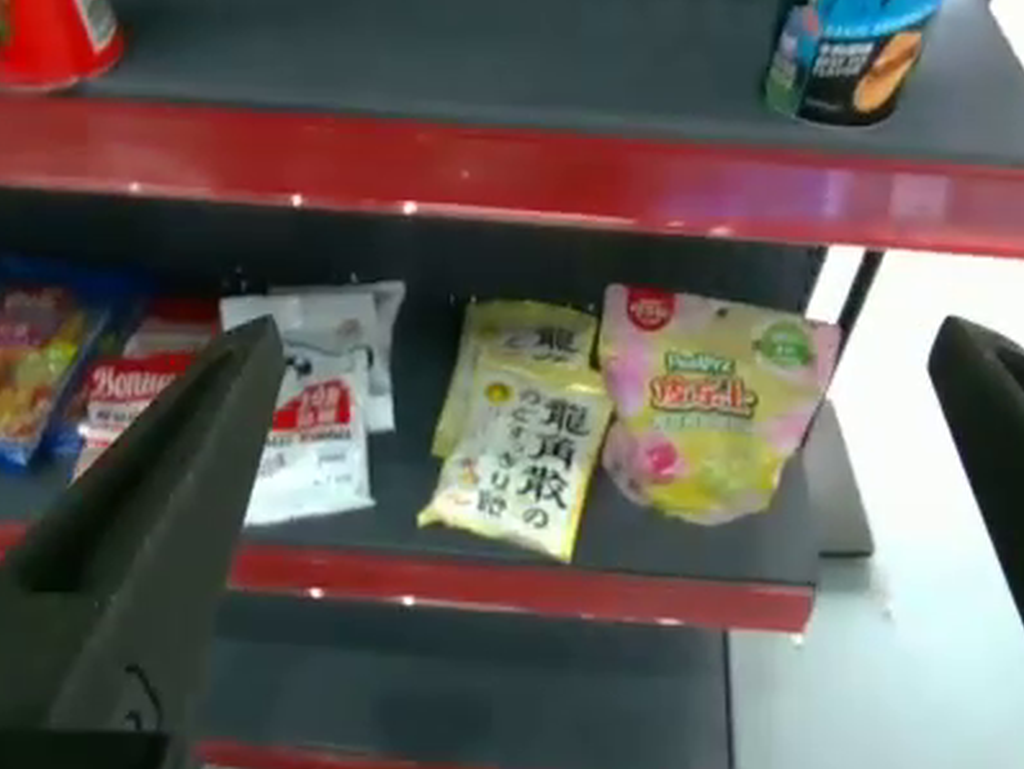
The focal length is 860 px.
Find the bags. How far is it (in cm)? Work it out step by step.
Location: (531, 441)
Edge pixels: (462, 434), (591, 470)
Size in the image = √((591 - 462)² + (470 - 434)²) = 134 px
True size ≈ 11.7 cm
Distance from the camera = focal length × true size / size in the image = 860 × 11.7 / 134 = 75.1 cm
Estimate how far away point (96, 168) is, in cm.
39.1
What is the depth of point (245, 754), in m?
1.004
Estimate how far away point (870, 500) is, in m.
1.385
